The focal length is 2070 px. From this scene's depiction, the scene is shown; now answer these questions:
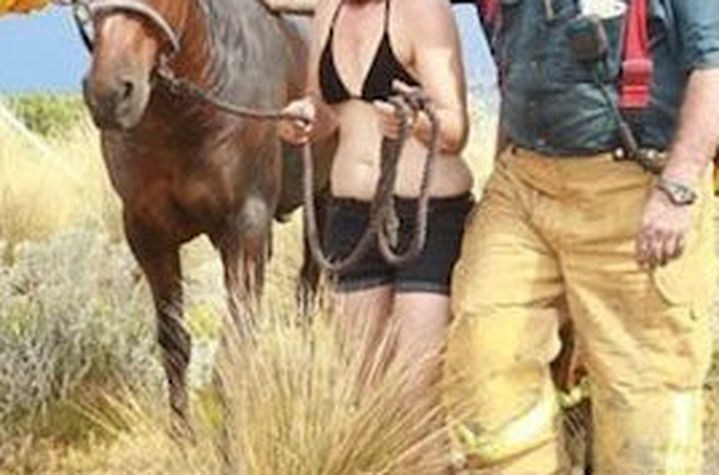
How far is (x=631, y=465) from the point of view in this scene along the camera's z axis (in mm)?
5868

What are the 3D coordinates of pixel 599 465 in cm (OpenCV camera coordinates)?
(68, 65, 596)

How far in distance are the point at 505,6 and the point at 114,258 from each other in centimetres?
460

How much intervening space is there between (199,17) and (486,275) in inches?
69.2

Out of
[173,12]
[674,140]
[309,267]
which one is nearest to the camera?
[674,140]

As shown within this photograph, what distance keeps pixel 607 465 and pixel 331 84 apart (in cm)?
133

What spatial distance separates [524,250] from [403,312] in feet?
1.32

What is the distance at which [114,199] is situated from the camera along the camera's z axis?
14093 mm

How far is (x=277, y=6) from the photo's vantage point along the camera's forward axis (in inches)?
296

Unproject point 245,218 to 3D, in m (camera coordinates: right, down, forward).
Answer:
(-0.41, -0.07, 7.45)

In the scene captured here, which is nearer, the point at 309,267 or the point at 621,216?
the point at 621,216

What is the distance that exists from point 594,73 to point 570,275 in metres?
0.59

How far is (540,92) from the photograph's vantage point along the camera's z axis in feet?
18.5

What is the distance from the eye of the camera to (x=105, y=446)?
850cm

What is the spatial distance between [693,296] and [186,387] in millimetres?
2518

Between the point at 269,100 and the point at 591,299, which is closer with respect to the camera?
the point at 591,299

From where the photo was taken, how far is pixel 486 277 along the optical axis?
5.78 m

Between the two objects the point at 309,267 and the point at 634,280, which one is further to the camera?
the point at 309,267

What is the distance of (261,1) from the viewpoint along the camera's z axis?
7729 mm

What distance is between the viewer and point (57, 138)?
18.9 m

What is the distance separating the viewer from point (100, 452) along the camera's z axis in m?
8.36

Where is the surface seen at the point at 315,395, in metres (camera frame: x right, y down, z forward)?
(-0.12, 0.44, 5.79)

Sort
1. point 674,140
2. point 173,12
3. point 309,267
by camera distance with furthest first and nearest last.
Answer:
point 309,267 → point 173,12 → point 674,140
